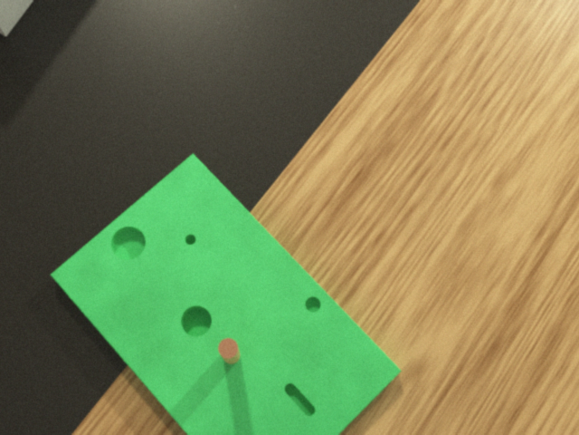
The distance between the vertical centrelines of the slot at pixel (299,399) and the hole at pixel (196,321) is 7.2 cm.
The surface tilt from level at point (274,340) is 0°.
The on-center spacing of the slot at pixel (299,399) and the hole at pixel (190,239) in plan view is 11.0 cm.
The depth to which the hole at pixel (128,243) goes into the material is 0.7 cm.
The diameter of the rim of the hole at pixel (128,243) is 2.0 cm.
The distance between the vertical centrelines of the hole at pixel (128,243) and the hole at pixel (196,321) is 6.1 cm.
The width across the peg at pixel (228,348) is 1.0 cm.
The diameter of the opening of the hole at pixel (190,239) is 0.6 cm.
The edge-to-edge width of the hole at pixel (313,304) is 0.9 cm.
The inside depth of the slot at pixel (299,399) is 0.6 cm.
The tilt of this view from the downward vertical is 16°.
